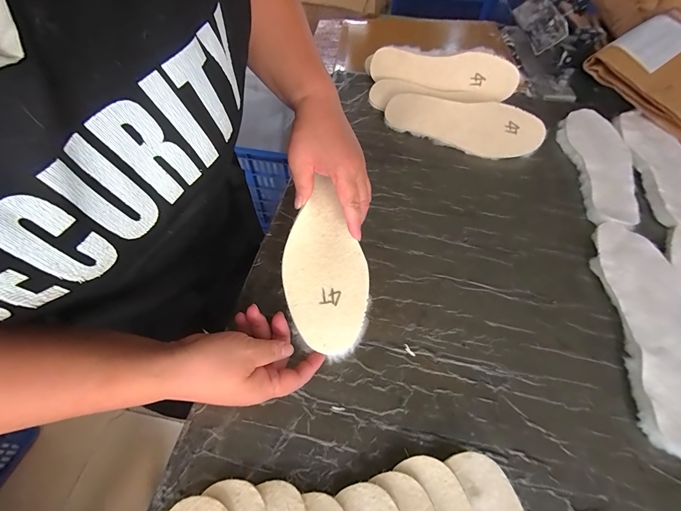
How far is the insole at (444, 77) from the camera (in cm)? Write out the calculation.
Edges: (370, 57), (519, 80)
Actual size ≈ 27.3 cm
Apparent size = sqrt((519 - 370)^2 + (80 - 57)^2) = 151 px
Focal length ≈ 320 px
Distance = focal length * actual size / apparent size = 320 * 27.3 / 151 = 57.9 cm
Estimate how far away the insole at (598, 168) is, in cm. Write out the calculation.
Edges: (581, 108), (629, 227)
Actual size ≈ 21.0 cm
Apparent size = sqrt((629 - 581)^2 + (227 - 108)^2) = 128 px
Distance = focal length * actual size / apparent size = 320 * 21.0 / 128 = 52.5 cm
